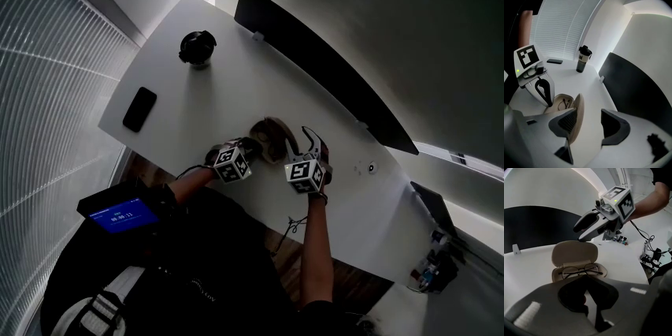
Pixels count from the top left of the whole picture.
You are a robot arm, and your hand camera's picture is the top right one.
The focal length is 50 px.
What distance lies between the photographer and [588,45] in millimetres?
500

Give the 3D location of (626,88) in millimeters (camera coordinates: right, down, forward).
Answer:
(203, 26, 223)

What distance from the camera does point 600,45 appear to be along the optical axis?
51.2 centimetres

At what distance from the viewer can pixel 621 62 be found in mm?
255

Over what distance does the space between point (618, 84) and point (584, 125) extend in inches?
11.19

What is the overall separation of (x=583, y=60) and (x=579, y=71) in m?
0.11

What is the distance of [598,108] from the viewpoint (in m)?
0.26

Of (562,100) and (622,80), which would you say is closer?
(562,100)

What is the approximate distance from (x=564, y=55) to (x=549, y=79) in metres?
0.55

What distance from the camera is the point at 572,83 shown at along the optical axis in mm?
321

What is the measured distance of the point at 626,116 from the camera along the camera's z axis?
2.24 inches

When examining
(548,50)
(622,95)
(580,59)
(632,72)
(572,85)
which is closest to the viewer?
(632,72)

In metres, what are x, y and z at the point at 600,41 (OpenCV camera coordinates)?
(0.150, -0.513, 0.477)

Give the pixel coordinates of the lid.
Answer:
[577, 113]

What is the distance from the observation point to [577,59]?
605mm

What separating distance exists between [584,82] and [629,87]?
291 mm

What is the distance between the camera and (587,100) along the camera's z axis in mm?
274

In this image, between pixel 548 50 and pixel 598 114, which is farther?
pixel 548 50
